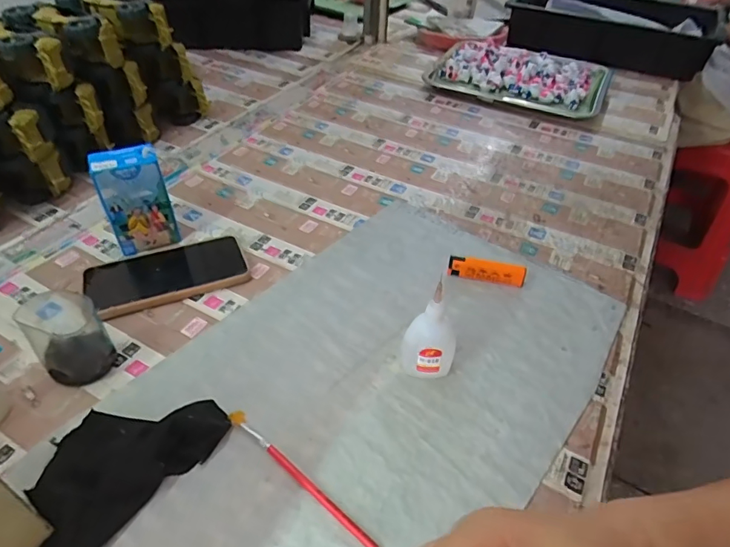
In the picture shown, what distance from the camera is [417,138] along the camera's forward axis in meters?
0.742

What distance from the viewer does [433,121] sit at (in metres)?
0.774

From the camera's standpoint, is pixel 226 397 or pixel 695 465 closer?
pixel 226 397

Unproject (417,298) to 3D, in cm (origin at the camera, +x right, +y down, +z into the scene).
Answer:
(5.5, 2.6, 49.0)

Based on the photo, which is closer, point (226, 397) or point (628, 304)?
point (226, 397)

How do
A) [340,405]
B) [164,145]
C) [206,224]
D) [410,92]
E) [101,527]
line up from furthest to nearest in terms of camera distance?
[410,92], [164,145], [206,224], [340,405], [101,527]

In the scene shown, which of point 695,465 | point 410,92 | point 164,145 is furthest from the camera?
point 695,465

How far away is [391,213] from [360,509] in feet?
1.179

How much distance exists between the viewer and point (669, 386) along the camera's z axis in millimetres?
1224

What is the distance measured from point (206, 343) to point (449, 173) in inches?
15.69

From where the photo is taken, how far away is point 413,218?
586 millimetres

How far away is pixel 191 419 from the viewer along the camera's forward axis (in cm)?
35.6

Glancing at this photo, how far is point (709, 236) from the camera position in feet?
4.833

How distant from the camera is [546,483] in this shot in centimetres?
35.1

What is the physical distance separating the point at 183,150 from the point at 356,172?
0.257 m

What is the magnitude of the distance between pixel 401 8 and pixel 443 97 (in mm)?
602

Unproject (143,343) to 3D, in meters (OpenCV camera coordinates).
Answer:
(-0.207, 0.065, 0.443)

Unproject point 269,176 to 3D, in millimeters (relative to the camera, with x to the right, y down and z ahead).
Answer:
(-132, -135, 659)

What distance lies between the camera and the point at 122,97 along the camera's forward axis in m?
0.652

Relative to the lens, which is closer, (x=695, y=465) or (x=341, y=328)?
(x=341, y=328)

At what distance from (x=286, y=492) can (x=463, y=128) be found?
2.020 feet

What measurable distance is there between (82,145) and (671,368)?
4.586ft

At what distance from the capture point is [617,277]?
20.61 inches
